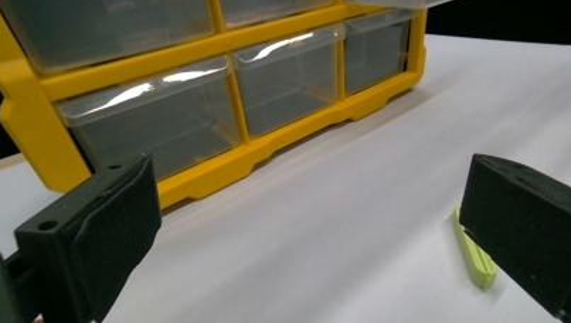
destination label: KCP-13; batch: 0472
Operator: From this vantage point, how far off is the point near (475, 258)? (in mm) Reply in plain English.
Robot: Around 166 mm.
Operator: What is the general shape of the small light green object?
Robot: It is a narrow, elongated strip.
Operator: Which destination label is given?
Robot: KCP-13
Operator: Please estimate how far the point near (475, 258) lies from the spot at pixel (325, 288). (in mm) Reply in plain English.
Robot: I get 84 mm.
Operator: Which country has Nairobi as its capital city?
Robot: Nairobi is the capital of Kenya.
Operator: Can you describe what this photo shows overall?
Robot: A yellow-framed storage unit with clear plastic drawers stands on a pale surface. Two black gripper fingers reach in from the left and right edges, and a small light green object lies partly hidden near the right one. The background behind the table is dark.
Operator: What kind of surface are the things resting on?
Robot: A flat, pale tabletop
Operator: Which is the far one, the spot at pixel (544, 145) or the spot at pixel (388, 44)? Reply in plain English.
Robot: The spot at pixel (388, 44) lies farther out.
